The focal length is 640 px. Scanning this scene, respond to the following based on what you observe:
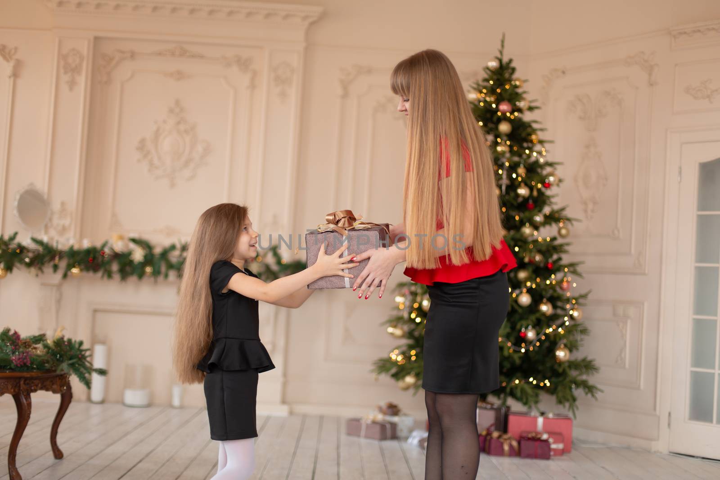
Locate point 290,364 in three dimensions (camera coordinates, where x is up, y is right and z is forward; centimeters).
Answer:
(-99, -55, 507)

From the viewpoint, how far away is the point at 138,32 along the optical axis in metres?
5.05

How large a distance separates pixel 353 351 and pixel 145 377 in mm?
1635

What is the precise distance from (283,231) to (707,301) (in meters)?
3.02

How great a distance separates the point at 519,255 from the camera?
13.3 ft

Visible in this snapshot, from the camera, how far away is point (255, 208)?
16.4 ft

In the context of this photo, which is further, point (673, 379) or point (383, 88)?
point (383, 88)

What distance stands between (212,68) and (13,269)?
2205 mm

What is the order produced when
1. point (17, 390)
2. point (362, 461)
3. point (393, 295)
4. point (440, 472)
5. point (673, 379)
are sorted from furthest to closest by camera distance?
point (393, 295), point (673, 379), point (362, 461), point (17, 390), point (440, 472)

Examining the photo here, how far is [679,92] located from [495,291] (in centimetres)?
324

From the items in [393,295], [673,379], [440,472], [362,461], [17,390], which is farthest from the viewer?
[393,295]

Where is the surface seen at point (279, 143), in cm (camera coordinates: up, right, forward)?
(76, -64, 505)

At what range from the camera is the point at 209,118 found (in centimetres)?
516

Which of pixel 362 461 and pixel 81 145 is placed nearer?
pixel 362 461

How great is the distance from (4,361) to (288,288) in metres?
1.57

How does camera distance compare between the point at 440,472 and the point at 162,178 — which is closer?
the point at 440,472

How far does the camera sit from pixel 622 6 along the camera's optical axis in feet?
15.6

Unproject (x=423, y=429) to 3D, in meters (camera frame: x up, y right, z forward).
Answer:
(-1.34, 0.45, 4.51)

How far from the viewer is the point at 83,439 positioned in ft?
12.2

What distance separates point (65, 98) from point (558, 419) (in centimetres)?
431

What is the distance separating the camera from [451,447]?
1.94m

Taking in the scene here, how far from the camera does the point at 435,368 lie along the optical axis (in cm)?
196

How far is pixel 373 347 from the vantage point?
508 centimetres
